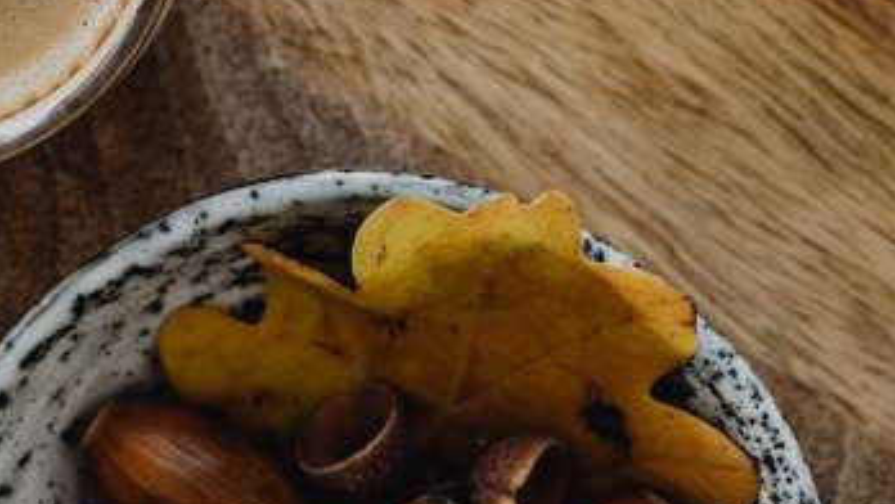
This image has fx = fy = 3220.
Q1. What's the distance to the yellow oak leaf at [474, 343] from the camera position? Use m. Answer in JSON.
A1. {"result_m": 0.395}

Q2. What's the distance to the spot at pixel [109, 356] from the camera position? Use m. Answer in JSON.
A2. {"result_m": 0.396}

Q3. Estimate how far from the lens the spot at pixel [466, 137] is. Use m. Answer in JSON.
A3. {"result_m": 0.430}

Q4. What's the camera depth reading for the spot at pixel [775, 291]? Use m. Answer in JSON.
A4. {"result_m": 0.430}

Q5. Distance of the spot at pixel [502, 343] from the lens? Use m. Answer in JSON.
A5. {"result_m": 0.394}

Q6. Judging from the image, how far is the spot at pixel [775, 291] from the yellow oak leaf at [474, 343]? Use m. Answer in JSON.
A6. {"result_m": 0.054}

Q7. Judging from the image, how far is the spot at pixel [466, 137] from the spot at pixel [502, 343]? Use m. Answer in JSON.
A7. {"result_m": 0.042}

